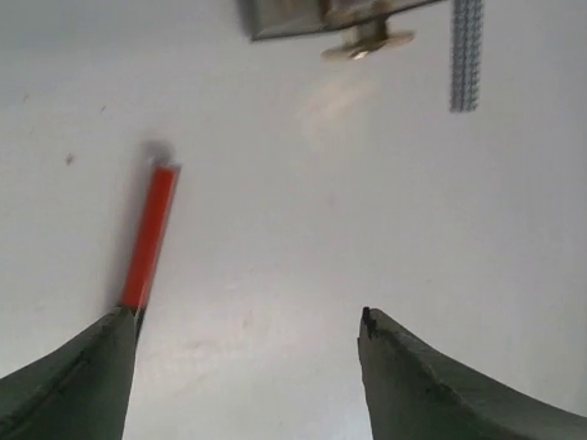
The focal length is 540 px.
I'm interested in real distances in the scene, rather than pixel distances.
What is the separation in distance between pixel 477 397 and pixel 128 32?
0.198 m

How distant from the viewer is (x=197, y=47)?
0.239 metres

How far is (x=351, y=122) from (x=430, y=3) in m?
0.078

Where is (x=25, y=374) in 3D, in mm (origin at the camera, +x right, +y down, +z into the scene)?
(-48, 28, 92)

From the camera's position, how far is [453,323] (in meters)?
0.364

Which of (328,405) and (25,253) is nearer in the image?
(25,253)

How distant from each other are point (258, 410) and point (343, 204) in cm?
12.2

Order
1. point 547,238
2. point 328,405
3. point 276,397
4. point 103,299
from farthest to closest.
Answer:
point 547,238, point 328,405, point 276,397, point 103,299

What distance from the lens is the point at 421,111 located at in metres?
0.313

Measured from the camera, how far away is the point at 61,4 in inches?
8.18

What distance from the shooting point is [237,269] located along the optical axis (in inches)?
10.64

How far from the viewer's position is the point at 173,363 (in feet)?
0.856

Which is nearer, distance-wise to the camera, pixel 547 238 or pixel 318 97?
pixel 318 97

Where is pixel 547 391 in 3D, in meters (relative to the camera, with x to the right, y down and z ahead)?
(0.201, 0.137, 0.440)

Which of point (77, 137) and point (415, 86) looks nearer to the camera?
point (77, 137)

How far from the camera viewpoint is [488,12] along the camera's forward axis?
12.83 inches

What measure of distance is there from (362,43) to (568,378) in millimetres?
355

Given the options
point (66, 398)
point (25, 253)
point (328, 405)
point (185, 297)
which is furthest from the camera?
point (328, 405)

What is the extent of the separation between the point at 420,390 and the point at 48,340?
0.616ft

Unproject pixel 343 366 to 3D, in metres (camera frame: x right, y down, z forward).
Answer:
(0.029, 0.087, 0.320)

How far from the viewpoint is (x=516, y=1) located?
13.22 inches

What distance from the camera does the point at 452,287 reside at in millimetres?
356

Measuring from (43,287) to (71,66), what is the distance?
9.2cm
